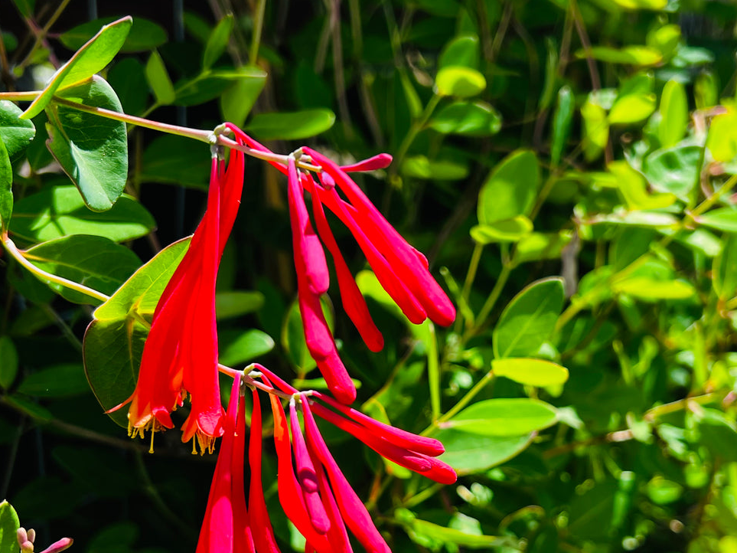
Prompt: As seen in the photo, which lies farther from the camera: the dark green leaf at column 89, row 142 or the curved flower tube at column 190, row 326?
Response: That would be the dark green leaf.

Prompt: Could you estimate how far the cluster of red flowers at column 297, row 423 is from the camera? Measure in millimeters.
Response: About 195 millimeters from the camera.

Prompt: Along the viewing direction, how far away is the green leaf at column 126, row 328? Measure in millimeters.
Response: Close to 199 millimeters.

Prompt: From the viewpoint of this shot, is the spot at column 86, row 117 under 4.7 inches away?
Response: nope

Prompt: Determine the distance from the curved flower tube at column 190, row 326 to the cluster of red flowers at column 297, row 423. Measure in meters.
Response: Estimated: 0.026 meters.

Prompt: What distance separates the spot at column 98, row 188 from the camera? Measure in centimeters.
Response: Close to 20.7 centimeters.

